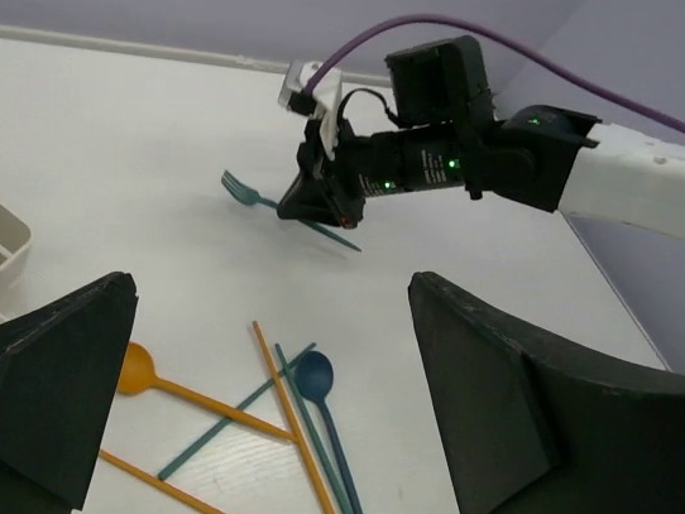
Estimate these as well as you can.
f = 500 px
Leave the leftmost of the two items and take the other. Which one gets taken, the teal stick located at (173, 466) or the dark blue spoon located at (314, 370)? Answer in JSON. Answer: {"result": "the dark blue spoon"}
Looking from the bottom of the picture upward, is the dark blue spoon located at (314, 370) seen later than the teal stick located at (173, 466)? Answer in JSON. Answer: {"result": "yes"}
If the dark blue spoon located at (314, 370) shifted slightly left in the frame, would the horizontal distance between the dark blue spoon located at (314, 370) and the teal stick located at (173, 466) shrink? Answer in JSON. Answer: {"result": "yes"}
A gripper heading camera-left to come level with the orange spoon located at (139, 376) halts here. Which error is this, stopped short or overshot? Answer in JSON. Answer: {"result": "stopped short"}
